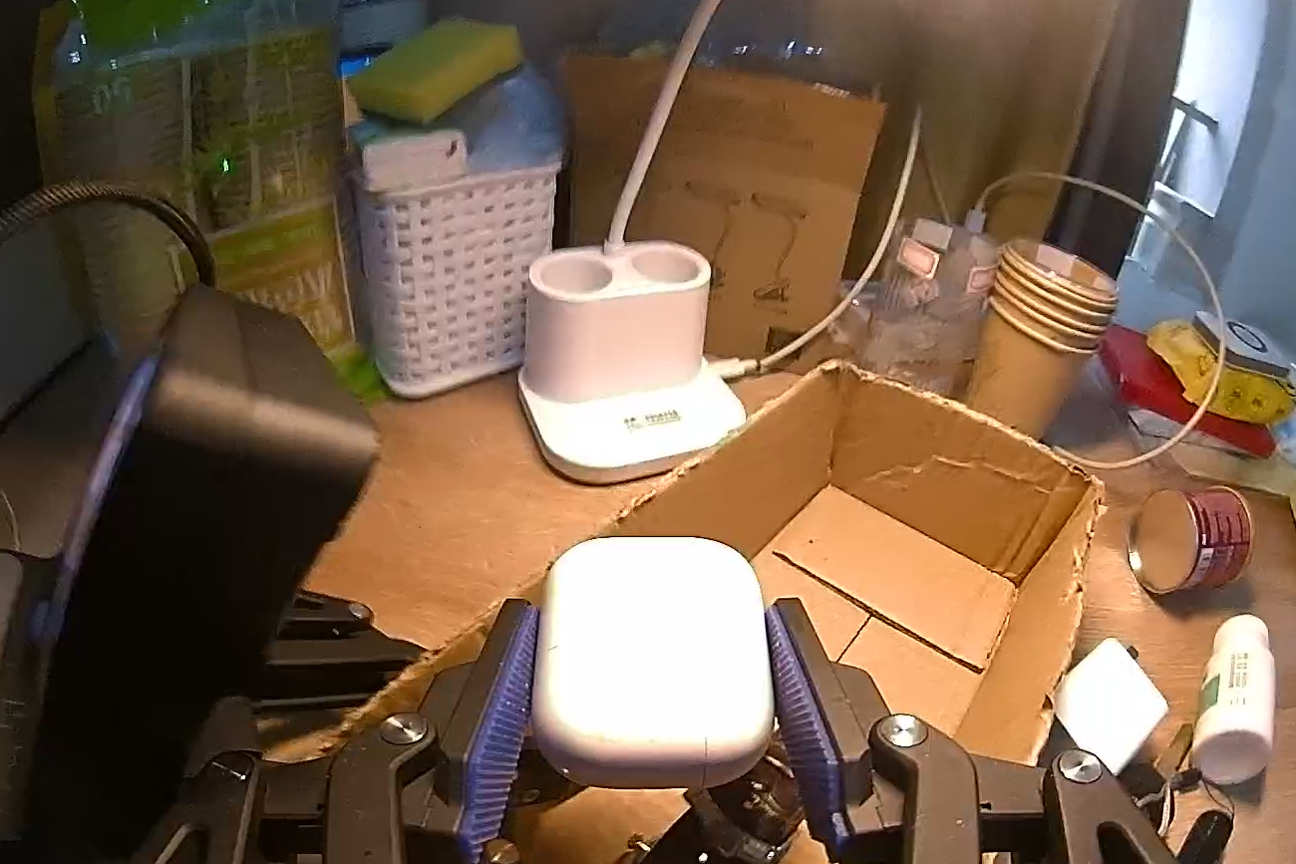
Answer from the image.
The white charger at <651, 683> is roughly 0.04 m across.
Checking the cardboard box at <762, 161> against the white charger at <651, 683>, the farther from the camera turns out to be the cardboard box.
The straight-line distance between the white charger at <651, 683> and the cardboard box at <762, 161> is 0.27 m.
